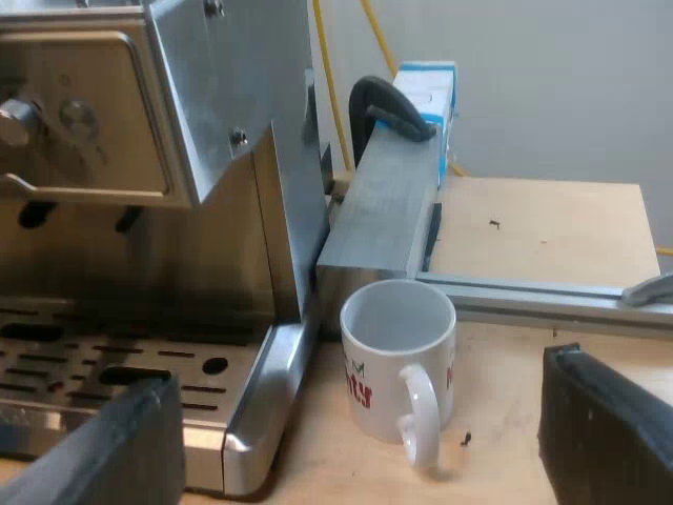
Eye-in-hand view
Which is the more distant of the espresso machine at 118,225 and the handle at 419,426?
espresso machine

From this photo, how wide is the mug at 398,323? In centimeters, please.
7.6

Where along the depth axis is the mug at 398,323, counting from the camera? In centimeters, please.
49.7

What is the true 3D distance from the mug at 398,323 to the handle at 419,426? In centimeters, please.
10.6

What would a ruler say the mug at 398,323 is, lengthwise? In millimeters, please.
119

